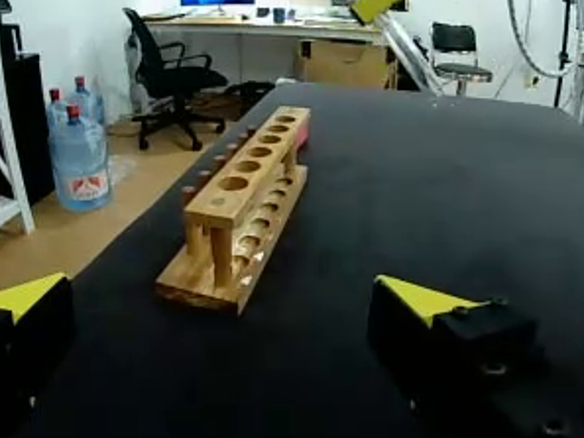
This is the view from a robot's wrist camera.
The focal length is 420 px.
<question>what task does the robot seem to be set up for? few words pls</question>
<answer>handling a wooden test tube rack</answer>
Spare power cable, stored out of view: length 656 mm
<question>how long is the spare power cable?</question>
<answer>The spare power cable is 656 mm long.</answer>
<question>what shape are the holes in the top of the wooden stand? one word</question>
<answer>round</answer>
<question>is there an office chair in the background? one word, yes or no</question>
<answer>Yes</answer>
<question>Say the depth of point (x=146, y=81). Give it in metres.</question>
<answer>2.13</answer>
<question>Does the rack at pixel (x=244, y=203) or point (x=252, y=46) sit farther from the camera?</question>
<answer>point (x=252, y=46)</answer>
